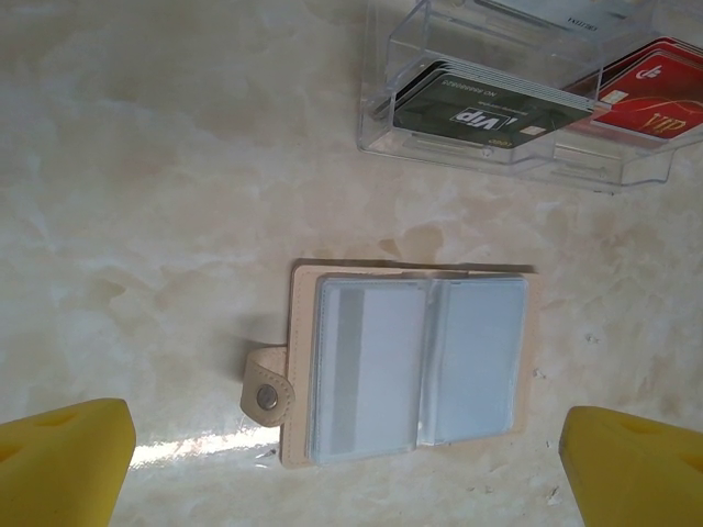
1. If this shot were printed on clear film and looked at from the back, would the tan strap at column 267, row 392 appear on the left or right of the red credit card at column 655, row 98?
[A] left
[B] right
B
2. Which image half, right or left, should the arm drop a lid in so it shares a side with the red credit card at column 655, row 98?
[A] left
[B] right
B
